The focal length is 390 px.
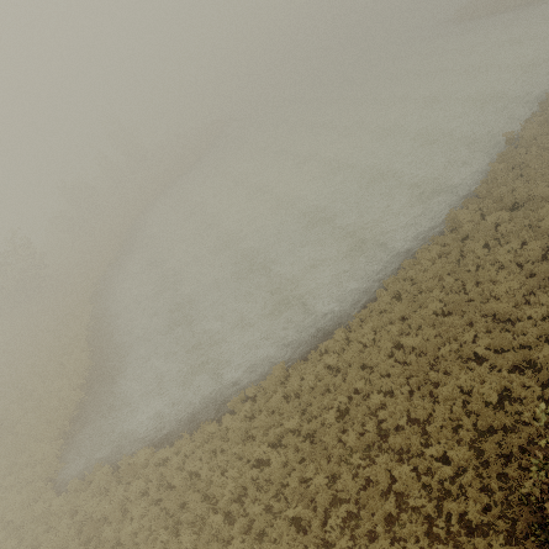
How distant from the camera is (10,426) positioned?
2220cm

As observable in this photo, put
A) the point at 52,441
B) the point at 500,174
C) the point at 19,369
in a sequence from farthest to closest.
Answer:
the point at 19,369
the point at 52,441
the point at 500,174

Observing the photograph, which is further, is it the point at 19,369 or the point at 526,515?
the point at 19,369

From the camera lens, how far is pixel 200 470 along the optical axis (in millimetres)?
13822

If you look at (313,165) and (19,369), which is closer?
(19,369)

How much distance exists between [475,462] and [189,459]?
988cm

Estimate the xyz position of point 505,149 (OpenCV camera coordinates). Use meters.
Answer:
(12.76, -6.89, 20.76)

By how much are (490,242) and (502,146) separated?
8.76 metres

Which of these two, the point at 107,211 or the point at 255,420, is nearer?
the point at 255,420

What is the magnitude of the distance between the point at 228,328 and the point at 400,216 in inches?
434

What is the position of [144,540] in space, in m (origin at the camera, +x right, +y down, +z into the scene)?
(-4.15, 8.68, 13.06)

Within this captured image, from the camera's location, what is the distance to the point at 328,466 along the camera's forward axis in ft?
37.8

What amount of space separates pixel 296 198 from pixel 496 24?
30.4 meters

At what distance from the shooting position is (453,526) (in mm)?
9125

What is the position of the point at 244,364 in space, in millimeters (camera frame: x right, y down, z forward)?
(-1256, 4056, 17833)

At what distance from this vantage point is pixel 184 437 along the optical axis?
15345 millimetres

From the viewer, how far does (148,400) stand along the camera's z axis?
63.3 feet

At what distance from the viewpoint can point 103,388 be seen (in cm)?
2182

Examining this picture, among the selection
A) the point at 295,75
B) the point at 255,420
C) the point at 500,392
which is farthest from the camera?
the point at 295,75
